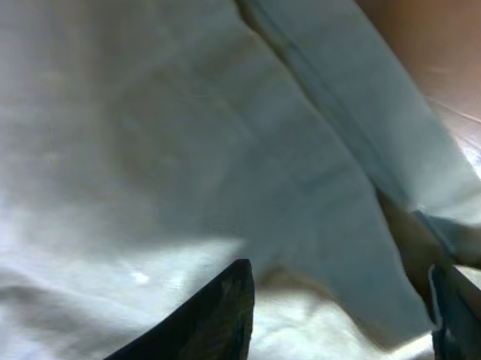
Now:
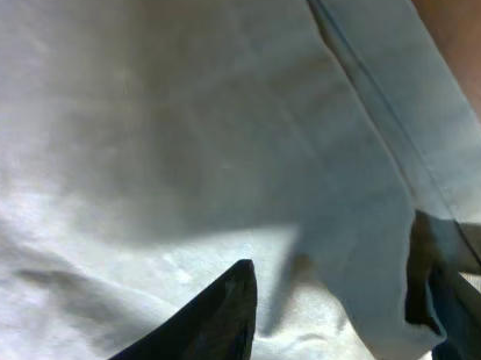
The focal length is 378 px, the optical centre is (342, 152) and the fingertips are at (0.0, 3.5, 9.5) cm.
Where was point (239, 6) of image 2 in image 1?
out of view
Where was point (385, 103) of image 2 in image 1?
[322, 82]
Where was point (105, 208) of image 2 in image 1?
[52, 217]
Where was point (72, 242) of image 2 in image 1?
[25, 254]
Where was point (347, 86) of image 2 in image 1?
[279, 67]
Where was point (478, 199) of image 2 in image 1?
[430, 173]
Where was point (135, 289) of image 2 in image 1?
[96, 296]
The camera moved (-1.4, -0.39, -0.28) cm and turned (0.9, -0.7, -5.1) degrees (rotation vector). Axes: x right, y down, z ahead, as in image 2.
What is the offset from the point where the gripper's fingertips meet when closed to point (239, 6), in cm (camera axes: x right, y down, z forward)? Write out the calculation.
In image 1: out of view, so can't triangulate
Depth by eye ≈ 9.7 cm
Right of the camera = (x - centre x) × depth / focal length = (239 - 342) × 9.7 / 378 = -2.6 cm
Down from the camera = (y - centre y) × depth / focal length = (6 - 152) × 9.7 / 378 = -3.7 cm
From the fingertips = (right, down, depth) - fingertips = (-2.6, -3.7, 9.7) - (0.0, 3.5, 9.5) = (-2.6, -7.2, 0.2) cm
Between the fingers? no
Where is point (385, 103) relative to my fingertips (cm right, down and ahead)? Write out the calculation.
In image 1: (322, 82)
Lens distortion: small
With the camera's turn undone = (322, 82) rotated by (-0.9, 0.7, 5.1) degrees = (333, 87)
Shift in x = 333 - 385 = -52 px
Pixels from centre = 333 - 342 = -9 px
Depth = (focal length × move right - pixels from centre × move ahead) / shift = (378 × (-1.4) - (-9) × (-0.28)) / (-52) = (-529.2 - 2.52) / (-52) = -531.72 / (-52) = 10.2 cm
Right of the camera = (x - centre x) × depth / focal length = (385 - 342) × 10.2 / 378 = 1.2 cm
Down from the camera = (y - centre y) × depth / focal length = (103 - 152) × 10.2 / 378 = -1.3 cm
From the fingertips = (right, down, depth) - fingertips = (1.2, -1.3, 10.2) - (0.0, 3.5, 9.5) = (1.2, -4.8, 0.7) cm
Between the fingers? no
